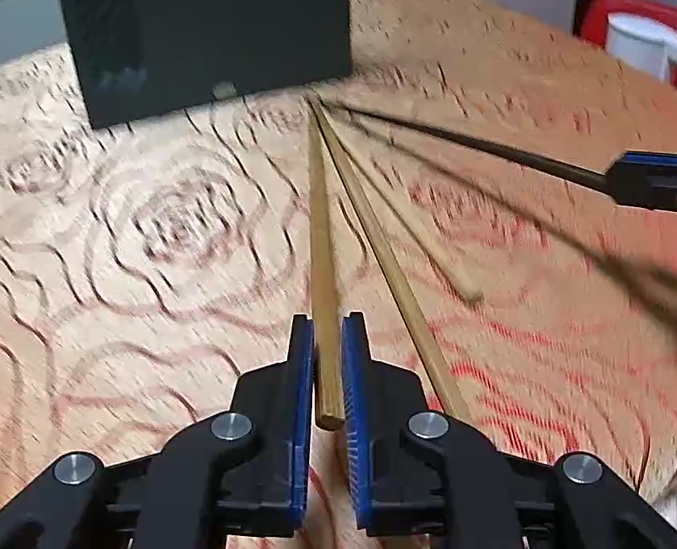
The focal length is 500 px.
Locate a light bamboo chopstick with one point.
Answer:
(322, 255)

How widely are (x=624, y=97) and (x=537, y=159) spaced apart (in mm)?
208

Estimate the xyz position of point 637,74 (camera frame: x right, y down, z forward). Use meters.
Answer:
(0.303, -0.188, 0.402)

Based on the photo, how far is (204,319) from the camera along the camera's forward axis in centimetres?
19.6

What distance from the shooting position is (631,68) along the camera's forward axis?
41.4 centimetres

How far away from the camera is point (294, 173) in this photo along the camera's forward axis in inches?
10.78

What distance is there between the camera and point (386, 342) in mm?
187

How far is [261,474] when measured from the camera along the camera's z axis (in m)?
0.07

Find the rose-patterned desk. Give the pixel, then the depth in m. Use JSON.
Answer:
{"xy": [39, 320], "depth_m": 0.193}

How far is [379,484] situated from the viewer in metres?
0.07

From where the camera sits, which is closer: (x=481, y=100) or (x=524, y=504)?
(x=524, y=504)

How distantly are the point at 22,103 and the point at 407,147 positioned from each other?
1.172ft

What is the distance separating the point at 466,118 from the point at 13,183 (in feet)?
1.02

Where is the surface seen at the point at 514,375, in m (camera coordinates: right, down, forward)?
(0.064, 0.038, 0.174)

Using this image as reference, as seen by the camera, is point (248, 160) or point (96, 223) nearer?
point (96, 223)

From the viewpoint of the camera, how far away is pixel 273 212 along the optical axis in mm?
247

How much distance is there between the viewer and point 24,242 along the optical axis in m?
0.23

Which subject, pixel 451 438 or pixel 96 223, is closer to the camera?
pixel 451 438

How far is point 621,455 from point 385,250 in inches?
5.28
